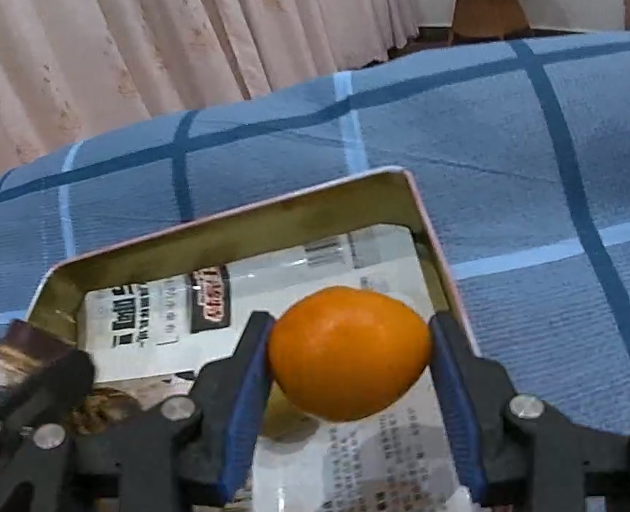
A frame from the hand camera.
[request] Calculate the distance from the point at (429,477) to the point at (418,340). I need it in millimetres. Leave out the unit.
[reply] 61
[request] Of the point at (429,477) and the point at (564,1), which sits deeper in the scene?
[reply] point at (564,1)
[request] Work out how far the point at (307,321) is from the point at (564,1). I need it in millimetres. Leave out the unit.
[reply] 2420
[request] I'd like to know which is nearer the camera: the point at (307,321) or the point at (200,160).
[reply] point at (307,321)
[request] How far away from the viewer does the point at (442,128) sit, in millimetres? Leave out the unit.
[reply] 209
